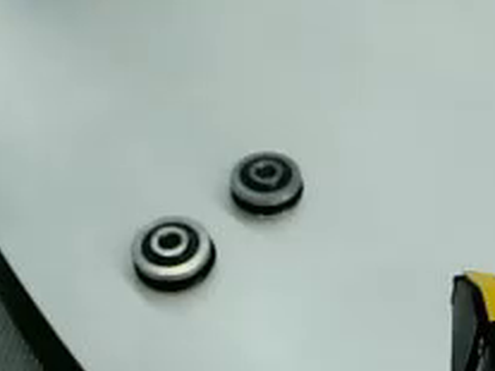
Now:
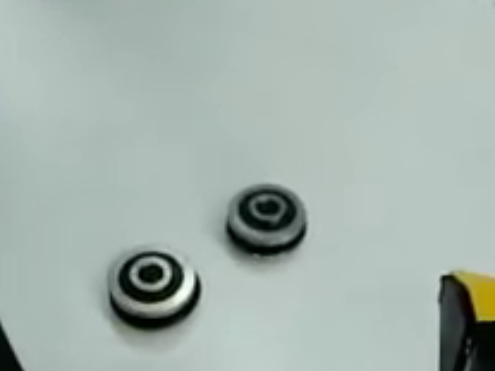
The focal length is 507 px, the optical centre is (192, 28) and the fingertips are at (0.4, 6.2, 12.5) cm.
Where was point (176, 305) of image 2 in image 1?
[194, 267]
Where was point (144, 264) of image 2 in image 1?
[163, 233]
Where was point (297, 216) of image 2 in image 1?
[293, 177]
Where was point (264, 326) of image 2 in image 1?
[273, 281]
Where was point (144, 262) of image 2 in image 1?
[163, 231]
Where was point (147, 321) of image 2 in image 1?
[170, 285]
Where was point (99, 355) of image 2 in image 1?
[131, 321]
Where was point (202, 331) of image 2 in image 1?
[219, 290]
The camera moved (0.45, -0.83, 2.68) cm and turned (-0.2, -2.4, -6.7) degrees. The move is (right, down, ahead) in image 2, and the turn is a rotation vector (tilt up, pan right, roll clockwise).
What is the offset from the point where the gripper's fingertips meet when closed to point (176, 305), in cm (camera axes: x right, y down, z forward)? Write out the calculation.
In image 1: (194, 267)
Lens distortion: too large to triangulate
Estimated depth ≈ 20.5 cm
Right of the camera ≈ -0.7 cm
Down from the camera ≈ 12.5 cm
Offset = (right, down, depth) - fingertips = (-0.7, 12.5, 20.5) - (0.4, 6.2, 12.5) = (-1.1, 6.3, 8.0) cm
Between the fingers? no
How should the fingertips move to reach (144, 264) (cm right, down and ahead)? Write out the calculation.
In image 1: (163, 233)
Lens distortion: too large to triangulate
Estimated depth ≈ 22.2 cm
Right of the camera ≈ -2.3 cm
Down from the camera ≈ 11.2 cm
Offset = (right, down, depth) - fingertips = (-2.3, 11.2, 22.2) - (0.4, 6.2, 12.5) = (-2.7, 5.0, 9.7) cm
Between the fingers? no
